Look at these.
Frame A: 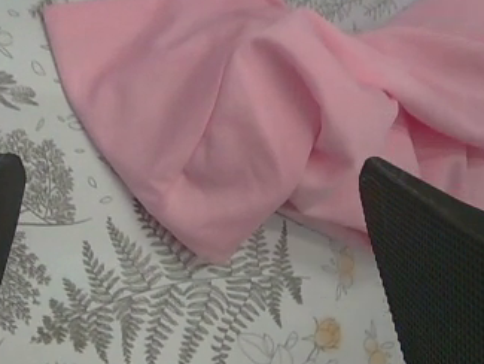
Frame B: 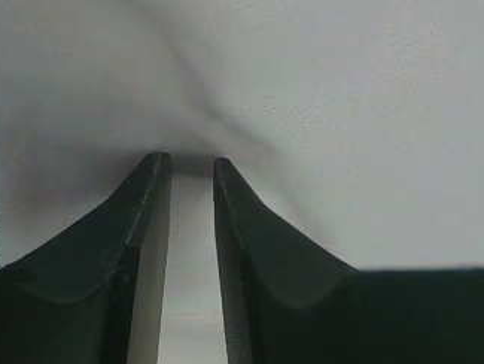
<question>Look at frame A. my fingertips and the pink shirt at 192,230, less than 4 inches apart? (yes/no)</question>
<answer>No.</answer>
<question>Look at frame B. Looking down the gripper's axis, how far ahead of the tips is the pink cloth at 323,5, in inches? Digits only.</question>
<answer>0.9</answer>
